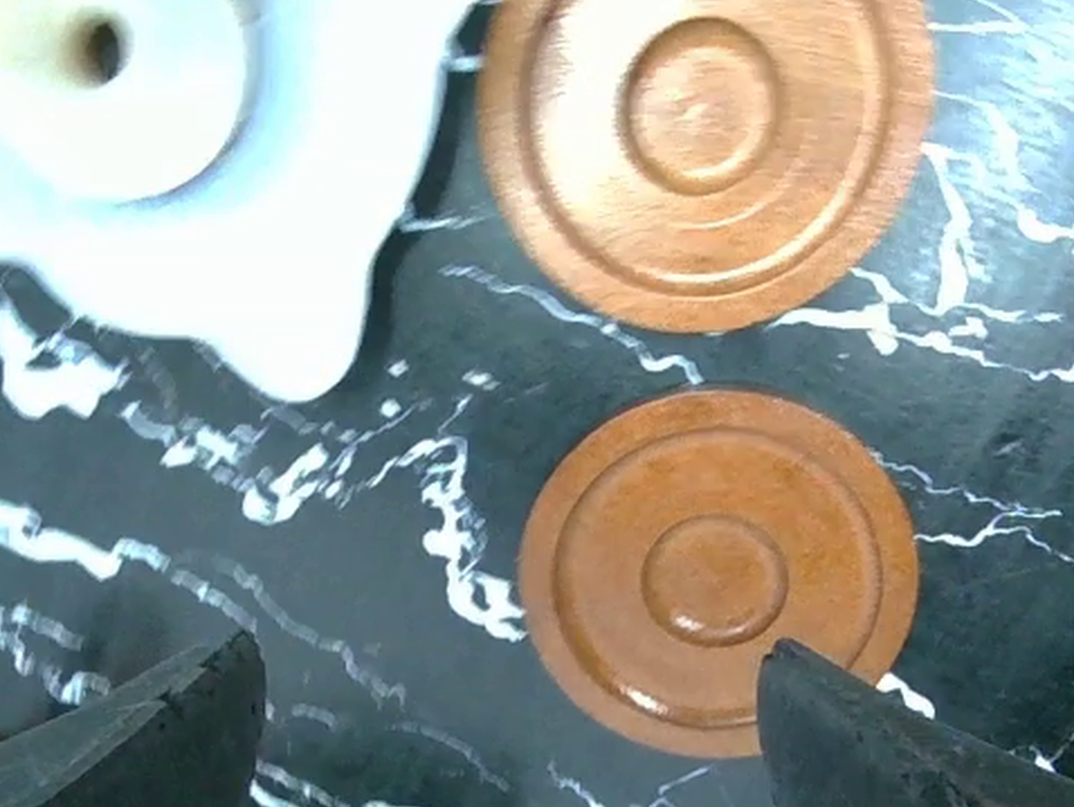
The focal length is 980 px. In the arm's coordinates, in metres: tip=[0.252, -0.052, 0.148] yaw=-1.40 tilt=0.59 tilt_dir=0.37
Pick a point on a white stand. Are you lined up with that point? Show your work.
White stand: pixel (261, 257)
Spot straight below the gripper: (572, 468)
Error right in the image ≈ -0.084 m
Error up in the image ≈ 0.056 m
Image right, in the arm's axes = (cos(yaw), sin(yaw)) = (cos(-1.40), sin(-1.40)) = (0.170, -0.985)
Image up, in the arm's axes = (-sin(yaw), cos(yaw)) = (0.985, 0.170)
Move = error right × image right + error up × image up = -0.084 × (0.170, -0.985) + 0.056 × (0.985, 0.170) = (0.041, 0.092) m
Goal = tip + move = (0.252, -0.052) + (0.041, 0.092) = (0.293, 0.040) m
Length of the move = √(0.041² + 0.092²) = 0.101 m
Lined up (within 0.02 m)? 0.101 ≥ 0.02, so no
